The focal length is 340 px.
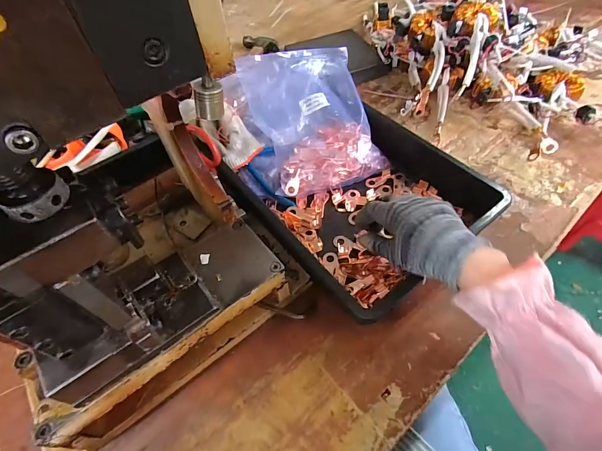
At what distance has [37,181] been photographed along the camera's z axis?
17.5 cm

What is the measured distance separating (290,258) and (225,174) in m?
0.154

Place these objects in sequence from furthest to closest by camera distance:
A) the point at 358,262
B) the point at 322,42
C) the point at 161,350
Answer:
the point at 322,42, the point at 358,262, the point at 161,350

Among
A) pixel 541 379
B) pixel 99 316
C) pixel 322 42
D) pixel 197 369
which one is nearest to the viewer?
pixel 99 316

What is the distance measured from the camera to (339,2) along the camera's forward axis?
0.880m

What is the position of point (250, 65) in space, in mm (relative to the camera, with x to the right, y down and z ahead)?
(-78, -247, 521)

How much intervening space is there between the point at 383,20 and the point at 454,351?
631 millimetres

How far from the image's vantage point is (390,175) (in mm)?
510

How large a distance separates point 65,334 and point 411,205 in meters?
0.293

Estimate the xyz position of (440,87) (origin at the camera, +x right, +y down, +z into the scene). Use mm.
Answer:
(249, -247, 601)

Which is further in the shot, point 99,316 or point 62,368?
point 62,368

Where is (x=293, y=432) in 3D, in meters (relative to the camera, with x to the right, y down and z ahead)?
(-0.007, 0.203, 0.330)

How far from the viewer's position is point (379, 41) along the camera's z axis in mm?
689

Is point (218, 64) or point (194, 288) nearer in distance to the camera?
point (218, 64)

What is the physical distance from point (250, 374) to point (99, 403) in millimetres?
140

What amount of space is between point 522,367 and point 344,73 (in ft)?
1.505

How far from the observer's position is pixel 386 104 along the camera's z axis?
62.2 cm

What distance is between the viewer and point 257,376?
362mm

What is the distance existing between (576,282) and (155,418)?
52.26 inches

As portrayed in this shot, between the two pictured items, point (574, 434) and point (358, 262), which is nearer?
point (574, 434)

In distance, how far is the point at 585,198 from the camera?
470 millimetres

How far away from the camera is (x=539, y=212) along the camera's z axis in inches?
18.30

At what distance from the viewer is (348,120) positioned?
0.506m
